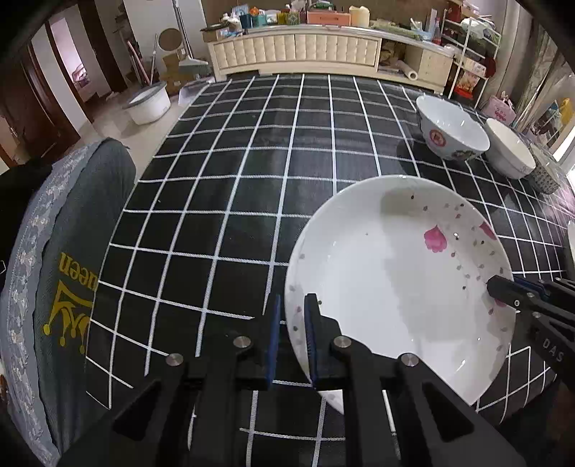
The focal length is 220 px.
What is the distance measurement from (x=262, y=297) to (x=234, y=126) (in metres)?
0.239

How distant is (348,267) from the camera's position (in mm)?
160

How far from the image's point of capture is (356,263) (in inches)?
6.36

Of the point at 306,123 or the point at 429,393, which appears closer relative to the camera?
the point at 429,393

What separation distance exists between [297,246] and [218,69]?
170.0 cm

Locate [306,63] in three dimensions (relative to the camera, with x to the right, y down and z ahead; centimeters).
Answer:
(10.3, -122.1, 113.9)

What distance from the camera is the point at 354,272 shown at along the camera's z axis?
6.25 inches

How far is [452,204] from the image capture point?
0.152 meters

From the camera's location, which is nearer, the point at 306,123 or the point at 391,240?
the point at 391,240

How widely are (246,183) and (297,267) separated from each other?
0.420ft

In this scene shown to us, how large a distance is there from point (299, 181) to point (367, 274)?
117 millimetres

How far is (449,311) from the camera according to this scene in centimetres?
14.1

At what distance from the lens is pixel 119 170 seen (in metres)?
0.407

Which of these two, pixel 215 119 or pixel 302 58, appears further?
pixel 302 58

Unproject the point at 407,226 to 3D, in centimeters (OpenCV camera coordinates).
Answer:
(10.1, -1.3, 17.1)

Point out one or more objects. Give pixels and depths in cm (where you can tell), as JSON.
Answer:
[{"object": "white tub", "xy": [147, 102], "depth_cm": 98.1}, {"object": "black checked tablecloth", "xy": [233, 179], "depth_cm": 22.8}, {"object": "grey cushion cover", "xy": [64, 269]}, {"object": "cream sideboard", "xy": [298, 50]}]

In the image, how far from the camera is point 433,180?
0.709 feet

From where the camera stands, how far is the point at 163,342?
15.3cm
